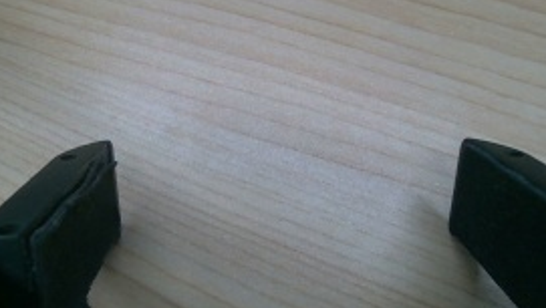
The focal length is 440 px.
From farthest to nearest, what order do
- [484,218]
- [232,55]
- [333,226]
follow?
[232,55] > [333,226] > [484,218]

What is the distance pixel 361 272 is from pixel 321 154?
0.031 meters

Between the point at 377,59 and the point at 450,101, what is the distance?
24mm

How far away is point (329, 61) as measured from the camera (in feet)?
0.424

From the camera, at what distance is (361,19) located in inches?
5.43

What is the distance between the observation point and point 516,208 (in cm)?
7.7

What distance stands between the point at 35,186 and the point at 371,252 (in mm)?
73

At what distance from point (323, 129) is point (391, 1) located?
2.18 inches

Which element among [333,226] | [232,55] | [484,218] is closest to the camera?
[484,218]

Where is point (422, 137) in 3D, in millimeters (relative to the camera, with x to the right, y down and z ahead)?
(40, -4, 120)

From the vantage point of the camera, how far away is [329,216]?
10.8cm

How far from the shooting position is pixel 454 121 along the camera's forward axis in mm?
123

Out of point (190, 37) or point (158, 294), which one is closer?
point (158, 294)

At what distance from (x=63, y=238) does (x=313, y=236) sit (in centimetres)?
5.8

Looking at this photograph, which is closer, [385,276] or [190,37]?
[385,276]

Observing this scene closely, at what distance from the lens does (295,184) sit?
111 millimetres

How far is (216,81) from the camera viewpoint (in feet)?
0.405

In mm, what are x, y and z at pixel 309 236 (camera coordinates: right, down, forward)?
(8, 19, 105)

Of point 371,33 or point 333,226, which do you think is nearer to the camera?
point 333,226

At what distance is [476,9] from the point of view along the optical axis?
0.143 metres

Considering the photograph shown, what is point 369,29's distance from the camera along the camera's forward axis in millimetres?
136

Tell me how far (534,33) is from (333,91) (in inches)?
2.76

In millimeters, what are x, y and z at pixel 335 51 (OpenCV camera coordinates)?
(19, -31, 131)
